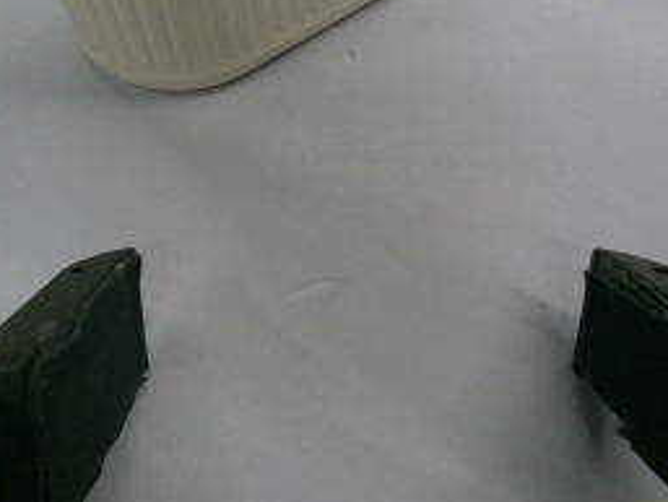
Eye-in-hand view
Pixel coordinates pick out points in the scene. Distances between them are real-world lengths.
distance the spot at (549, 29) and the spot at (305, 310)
roughly 98 millimeters
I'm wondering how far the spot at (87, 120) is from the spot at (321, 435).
roughly 87 millimeters
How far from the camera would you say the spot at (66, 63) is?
roughly 135 millimeters
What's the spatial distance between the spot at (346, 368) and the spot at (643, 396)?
roughly 47 millimeters
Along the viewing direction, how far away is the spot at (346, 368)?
roughly 103 millimeters
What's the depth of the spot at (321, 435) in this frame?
roughly 98 millimeters
